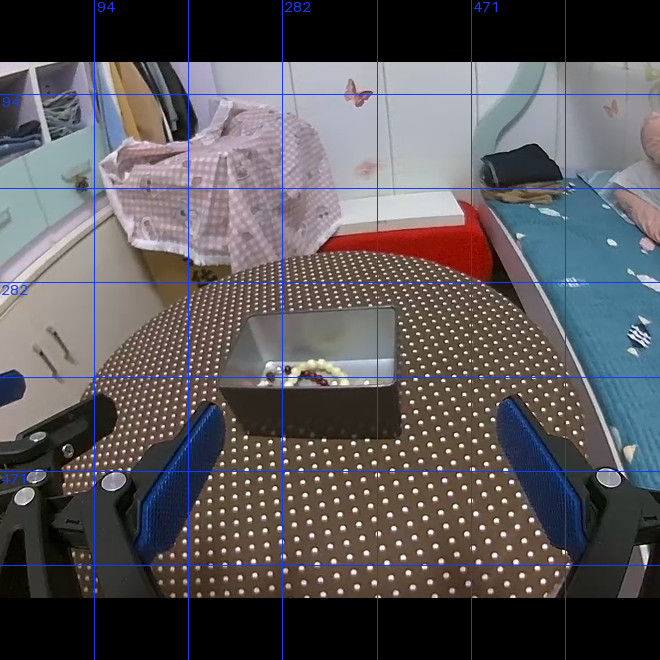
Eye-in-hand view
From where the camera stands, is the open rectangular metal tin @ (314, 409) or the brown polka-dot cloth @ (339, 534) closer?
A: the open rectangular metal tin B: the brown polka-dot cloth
B
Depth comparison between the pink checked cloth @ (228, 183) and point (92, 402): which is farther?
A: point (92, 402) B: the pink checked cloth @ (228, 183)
B
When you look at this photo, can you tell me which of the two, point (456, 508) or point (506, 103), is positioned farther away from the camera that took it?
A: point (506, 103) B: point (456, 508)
A
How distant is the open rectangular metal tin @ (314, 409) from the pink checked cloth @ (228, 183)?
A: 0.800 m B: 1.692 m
A
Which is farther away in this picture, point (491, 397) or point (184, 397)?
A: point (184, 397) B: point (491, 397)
A
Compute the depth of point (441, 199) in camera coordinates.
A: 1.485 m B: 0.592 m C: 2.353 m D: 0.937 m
A
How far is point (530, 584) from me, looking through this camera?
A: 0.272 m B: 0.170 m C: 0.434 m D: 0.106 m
B
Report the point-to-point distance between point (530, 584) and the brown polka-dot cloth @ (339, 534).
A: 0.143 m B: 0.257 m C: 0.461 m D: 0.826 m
A
